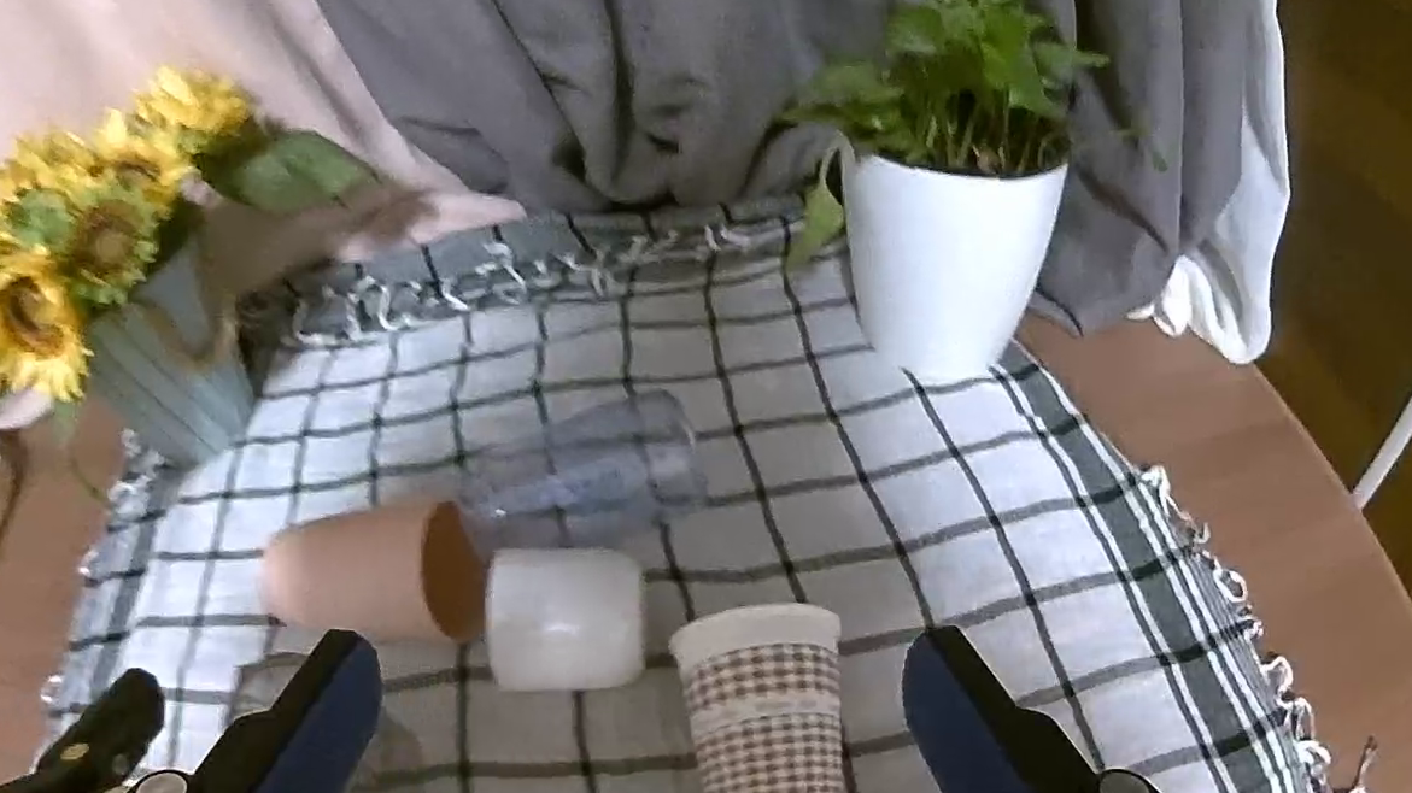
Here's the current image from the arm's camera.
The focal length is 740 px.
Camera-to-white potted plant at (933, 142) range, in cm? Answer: 38.4 cm
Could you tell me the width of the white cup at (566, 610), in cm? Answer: 6.7 cm
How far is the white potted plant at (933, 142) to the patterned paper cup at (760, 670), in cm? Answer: 30.9 cm
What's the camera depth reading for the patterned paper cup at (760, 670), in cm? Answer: 27.3 cm
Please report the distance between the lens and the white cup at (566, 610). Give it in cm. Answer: 31.1 cm
